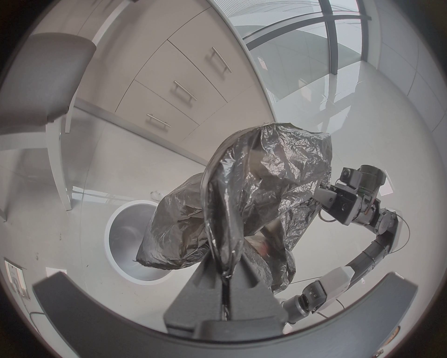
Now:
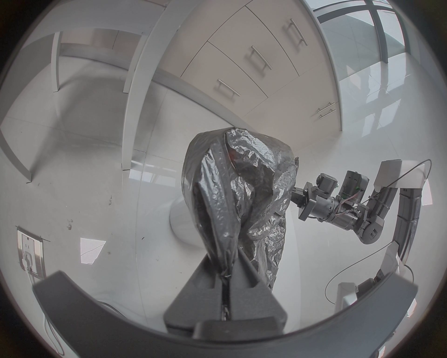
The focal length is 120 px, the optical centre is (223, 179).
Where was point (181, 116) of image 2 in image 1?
[116, 151]
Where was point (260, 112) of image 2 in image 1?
[195, 138]
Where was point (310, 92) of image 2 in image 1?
[242, 116]
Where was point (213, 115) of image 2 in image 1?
[151, 144]
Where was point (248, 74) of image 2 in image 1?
[176, 106]
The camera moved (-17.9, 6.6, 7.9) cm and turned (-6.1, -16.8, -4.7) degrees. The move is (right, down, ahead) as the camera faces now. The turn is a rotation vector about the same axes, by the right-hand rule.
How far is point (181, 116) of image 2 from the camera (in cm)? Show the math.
In image 1: (116, 151)
Lens distortion: too large to triangulate
Estimated depth: about 54.8 cm
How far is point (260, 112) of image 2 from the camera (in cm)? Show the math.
In image 1: (195, 138)
Lens distortion: too large to triangulate
Estimated depth: about 71.4 cm
